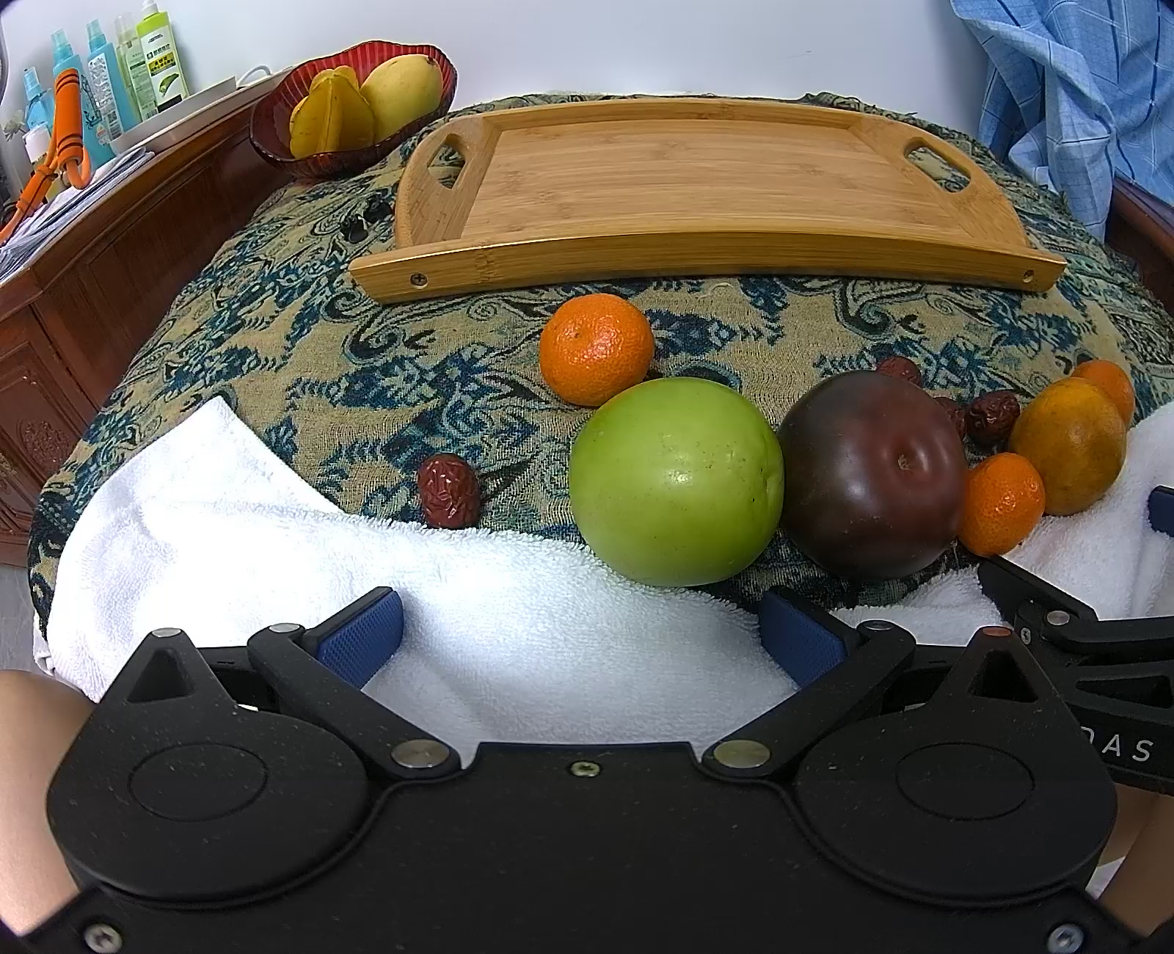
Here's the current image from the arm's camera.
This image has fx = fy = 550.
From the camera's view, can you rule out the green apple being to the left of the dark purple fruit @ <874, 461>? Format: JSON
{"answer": "no"}

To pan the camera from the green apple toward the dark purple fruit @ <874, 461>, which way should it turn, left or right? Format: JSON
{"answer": "right"}

